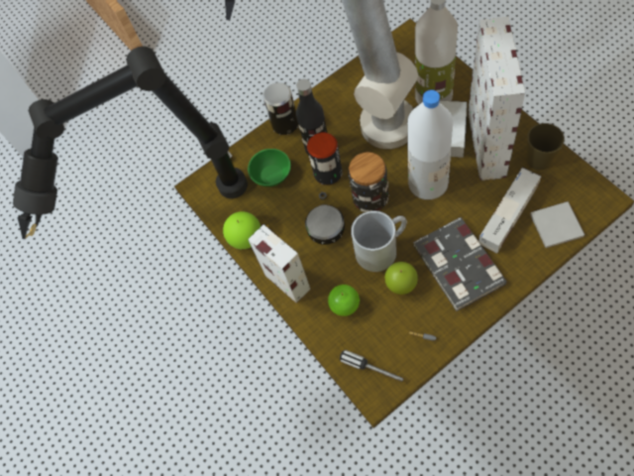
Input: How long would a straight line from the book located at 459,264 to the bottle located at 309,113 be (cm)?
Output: distance from the book located at 459,264 to the bottle located at 309,113 is roughly 45 centimetres
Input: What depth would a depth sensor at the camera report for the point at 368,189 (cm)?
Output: Measured from the camera, the point at 368,189 is 146 centimetres away.
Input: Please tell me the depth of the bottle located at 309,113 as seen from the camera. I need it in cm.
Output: The bottle located at 309,113 lies at roughly 149 centimetres from the camera.
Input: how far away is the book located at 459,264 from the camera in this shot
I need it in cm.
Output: The range from the camera to the book located at 459,264 is 145 centimetres.
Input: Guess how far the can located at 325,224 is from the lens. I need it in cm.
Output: In this image, the depth of the can located at 325,224 is roughly 151 centimetres.
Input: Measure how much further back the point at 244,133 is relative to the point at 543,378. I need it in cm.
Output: The point at 244,133 sits deeper in the scene than the point at 543,378, by 57 centimetres.
